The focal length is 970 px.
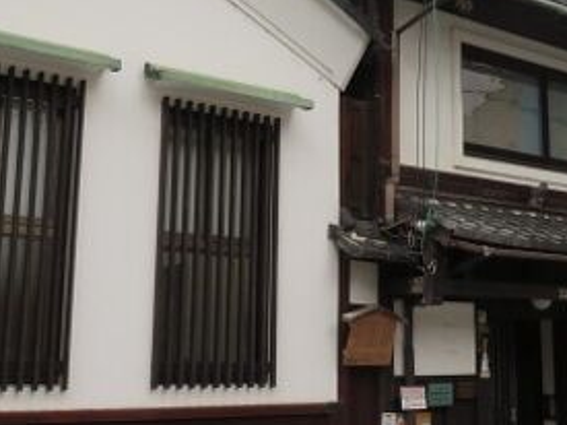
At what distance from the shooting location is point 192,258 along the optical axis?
30.8 ft

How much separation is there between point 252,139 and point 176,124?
85cm

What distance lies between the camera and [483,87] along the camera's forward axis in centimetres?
1169

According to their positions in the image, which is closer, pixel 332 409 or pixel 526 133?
pixel 332 409

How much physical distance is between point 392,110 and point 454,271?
2.00m

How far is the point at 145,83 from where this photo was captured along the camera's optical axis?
9.27 metres

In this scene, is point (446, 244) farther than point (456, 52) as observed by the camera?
No

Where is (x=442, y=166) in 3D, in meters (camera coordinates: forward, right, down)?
(11.11, 1.84, -0.54)

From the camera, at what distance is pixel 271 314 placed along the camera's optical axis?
9659mm

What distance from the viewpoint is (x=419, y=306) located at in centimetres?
1037

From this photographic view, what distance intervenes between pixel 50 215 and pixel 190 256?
1.38 meters

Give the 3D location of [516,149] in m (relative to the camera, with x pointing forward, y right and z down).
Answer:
(11.89, 2.92, -0.79)

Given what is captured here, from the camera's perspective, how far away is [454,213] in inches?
412

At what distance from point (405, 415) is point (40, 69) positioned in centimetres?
500

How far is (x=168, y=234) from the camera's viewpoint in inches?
366

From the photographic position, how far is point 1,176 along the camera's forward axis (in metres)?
8.52

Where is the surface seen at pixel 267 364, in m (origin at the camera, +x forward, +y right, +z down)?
(9.58, -0.15, 1.47)

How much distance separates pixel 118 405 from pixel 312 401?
1.99m

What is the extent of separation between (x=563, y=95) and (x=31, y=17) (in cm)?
698

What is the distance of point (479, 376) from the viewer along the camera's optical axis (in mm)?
10846

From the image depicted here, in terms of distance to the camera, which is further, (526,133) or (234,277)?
(526,133)
